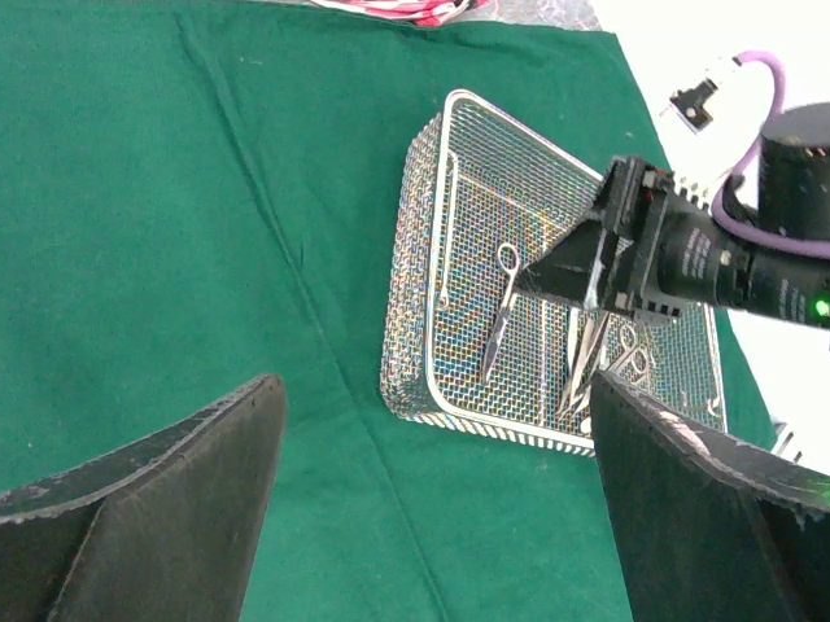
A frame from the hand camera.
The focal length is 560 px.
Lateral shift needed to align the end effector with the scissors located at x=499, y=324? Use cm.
right by 5.2
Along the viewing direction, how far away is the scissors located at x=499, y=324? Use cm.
47.0
